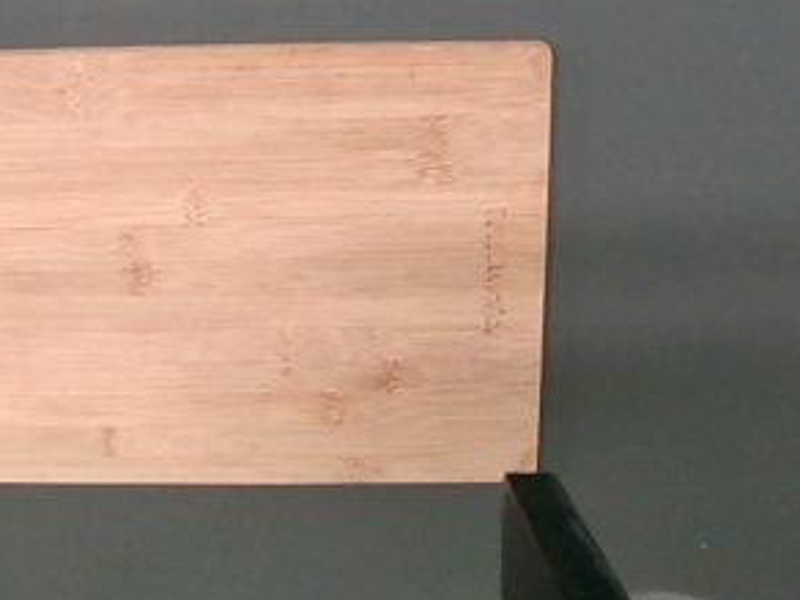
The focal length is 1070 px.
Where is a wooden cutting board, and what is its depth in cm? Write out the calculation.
Pixel: (220, 261)
Opposite edges: (224, 47), (224, 480)
Apparent size = 480 - 47 = 433 px
Physical size ≈ 23.8 cm
Distance = focal length · physical size / apparent size = 1070 · 23.8 / 433 = 58.8 cm
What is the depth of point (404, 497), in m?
0.590
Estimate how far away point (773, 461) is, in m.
0.579
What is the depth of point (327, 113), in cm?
53.8
